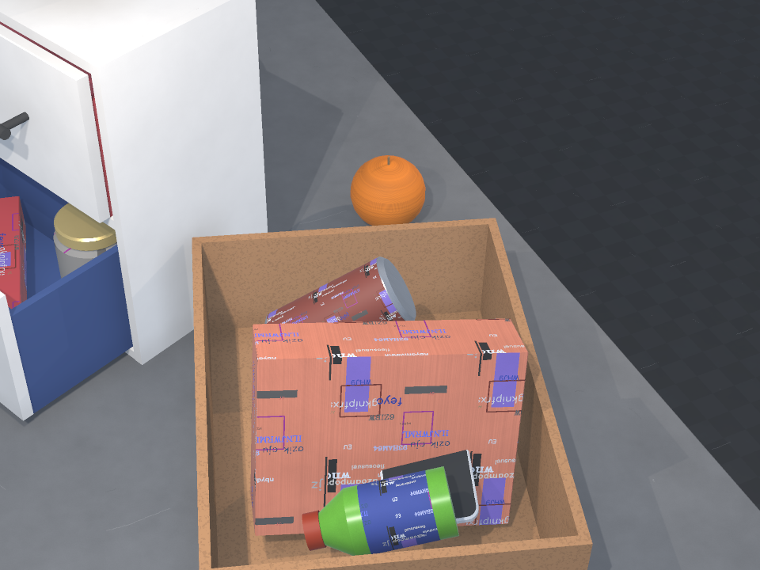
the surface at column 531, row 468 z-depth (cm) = 116.0
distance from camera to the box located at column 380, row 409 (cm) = 106.6
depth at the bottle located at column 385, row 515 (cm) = 101.1
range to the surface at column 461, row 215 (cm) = 148.7
